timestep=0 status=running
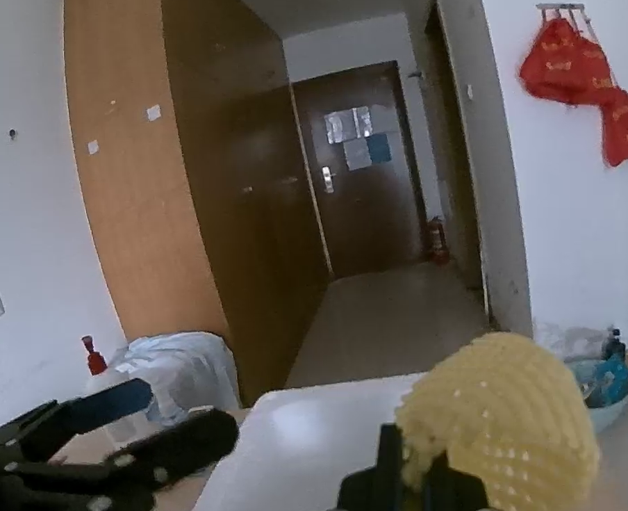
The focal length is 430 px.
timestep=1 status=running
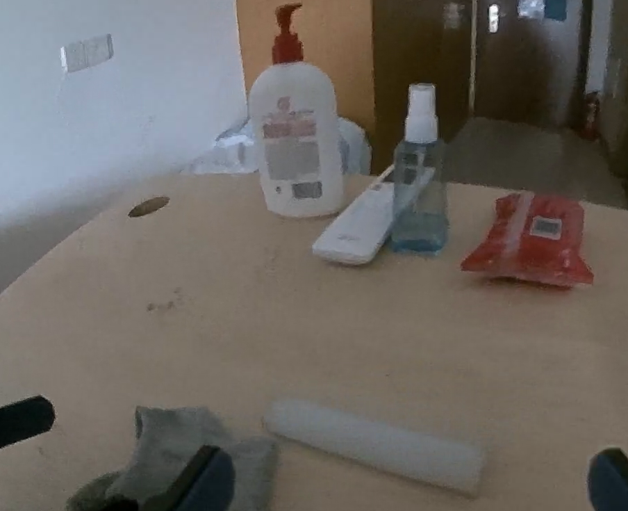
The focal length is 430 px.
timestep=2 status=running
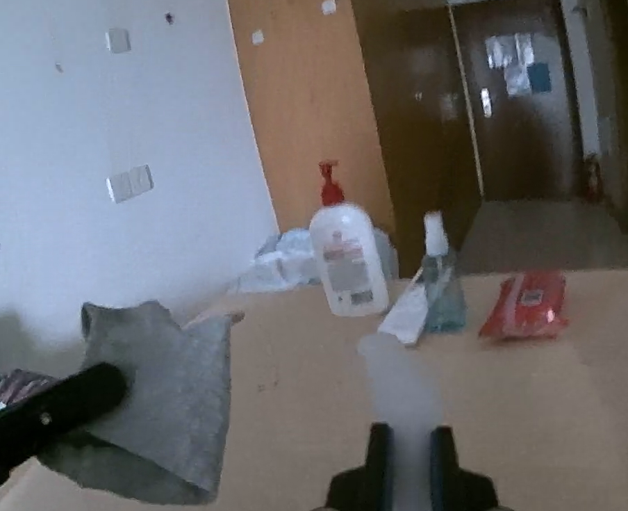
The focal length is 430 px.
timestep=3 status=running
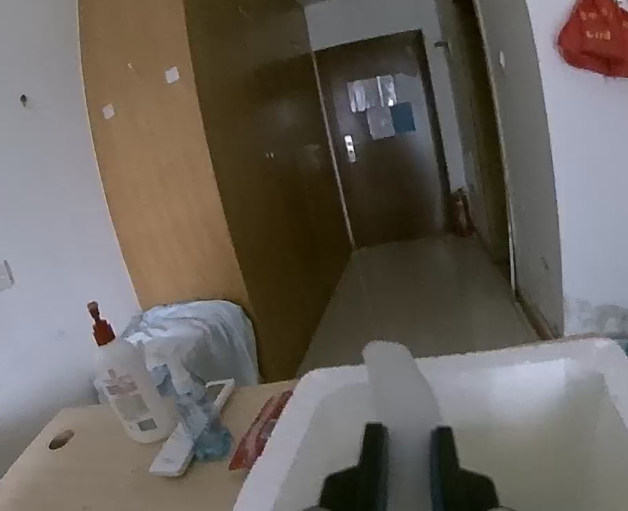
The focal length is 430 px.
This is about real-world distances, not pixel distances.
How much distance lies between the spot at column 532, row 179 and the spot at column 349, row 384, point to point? About 1.69 metres
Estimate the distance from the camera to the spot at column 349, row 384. About 0.22 metres
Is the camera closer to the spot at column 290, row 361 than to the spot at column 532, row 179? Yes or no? No
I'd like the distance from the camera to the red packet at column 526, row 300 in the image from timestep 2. About 0.38 metres
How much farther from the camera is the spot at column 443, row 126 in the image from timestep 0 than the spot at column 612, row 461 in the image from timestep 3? 2.69 metres
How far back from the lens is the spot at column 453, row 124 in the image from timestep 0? About 2.49 metres
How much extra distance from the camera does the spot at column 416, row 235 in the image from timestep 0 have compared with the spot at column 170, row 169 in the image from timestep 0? About 2.31 metres
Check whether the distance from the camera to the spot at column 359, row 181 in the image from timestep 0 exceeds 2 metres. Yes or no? Yes
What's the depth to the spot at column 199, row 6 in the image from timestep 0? About 2.00 metres
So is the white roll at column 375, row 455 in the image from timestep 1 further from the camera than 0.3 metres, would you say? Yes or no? No
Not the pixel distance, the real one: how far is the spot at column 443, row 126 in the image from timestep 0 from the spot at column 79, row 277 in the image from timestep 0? About 2.44 metres
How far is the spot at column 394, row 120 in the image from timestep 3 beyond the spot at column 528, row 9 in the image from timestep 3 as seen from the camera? About 2.62 metres
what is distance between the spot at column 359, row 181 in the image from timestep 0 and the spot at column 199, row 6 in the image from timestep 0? About 2.41 metres
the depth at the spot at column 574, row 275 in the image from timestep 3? About 1.39 metres
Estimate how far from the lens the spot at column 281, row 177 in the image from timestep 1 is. About 0.39 metres
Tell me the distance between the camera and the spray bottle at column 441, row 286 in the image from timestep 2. About 0.43 metres
